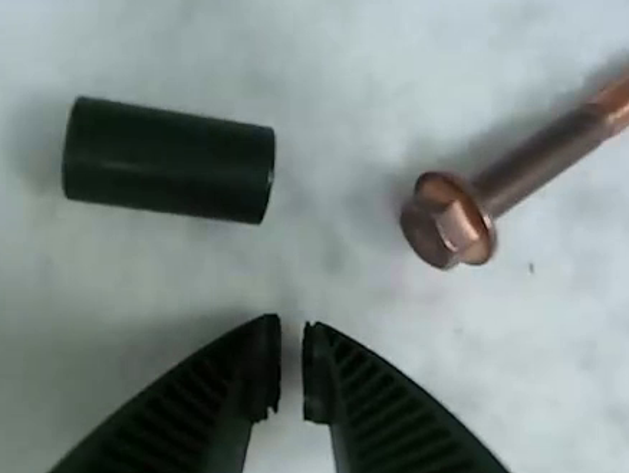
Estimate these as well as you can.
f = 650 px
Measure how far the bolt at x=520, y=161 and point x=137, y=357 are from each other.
About 84 mm.

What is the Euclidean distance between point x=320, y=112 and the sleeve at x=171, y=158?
About 35 mm.

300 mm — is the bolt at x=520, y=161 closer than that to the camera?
Yes.

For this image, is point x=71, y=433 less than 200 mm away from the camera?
Yes.

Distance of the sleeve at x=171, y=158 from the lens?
About 113 mm.

